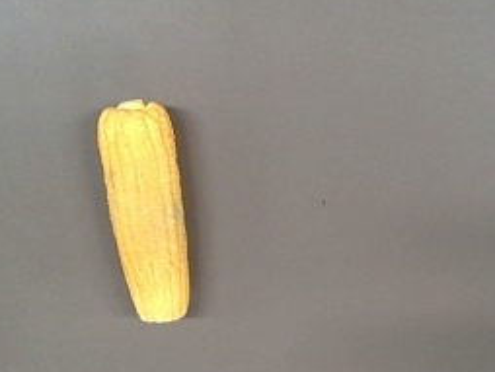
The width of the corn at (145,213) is 4.9 centimetres.
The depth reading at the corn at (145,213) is 50.0 centimetres.
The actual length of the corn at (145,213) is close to 15.3 centimetres.
